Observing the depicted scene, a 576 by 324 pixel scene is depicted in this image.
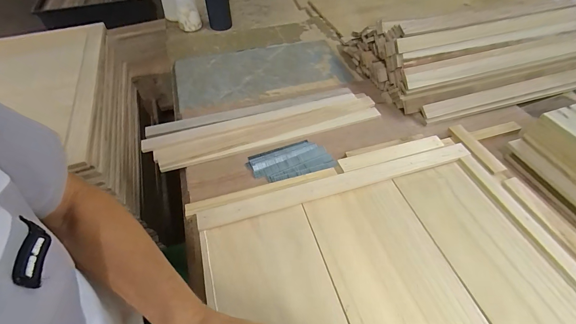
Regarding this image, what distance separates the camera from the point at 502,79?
0.574m

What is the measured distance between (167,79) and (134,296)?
1.359 meters

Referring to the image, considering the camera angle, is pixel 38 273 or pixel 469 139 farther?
pixel 469 139

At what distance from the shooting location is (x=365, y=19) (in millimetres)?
827

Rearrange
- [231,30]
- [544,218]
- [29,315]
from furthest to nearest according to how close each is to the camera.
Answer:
1. [231,30]
2. [544,218]
3. [29,315]

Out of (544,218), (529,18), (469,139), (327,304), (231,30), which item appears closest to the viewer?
(327,304)

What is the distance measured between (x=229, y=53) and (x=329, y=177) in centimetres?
47.7

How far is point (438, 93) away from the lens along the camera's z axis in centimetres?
55.0

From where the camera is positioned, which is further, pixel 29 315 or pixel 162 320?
pixel 162 320

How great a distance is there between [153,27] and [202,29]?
2.197 feet

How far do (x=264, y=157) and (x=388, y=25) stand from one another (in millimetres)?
378

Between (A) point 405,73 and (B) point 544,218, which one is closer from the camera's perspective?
(B) point 544,218

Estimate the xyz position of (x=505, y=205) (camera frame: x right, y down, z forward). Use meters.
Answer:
(0.323, 0.065, 0.411)

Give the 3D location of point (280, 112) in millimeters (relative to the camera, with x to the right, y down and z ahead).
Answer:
(-15, -97, 543)

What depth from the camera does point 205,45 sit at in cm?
77.1

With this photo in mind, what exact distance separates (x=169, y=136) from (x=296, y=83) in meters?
0.304

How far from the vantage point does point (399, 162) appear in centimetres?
45.7

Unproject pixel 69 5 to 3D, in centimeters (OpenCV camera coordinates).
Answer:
(-162.4, -116.0, 207.7)

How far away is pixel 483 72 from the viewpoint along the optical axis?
0.568 metres

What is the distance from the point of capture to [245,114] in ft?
1.813

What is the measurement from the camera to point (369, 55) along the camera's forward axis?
637 mm

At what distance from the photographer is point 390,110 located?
1.882 feet

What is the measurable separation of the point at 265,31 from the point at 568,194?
769mm
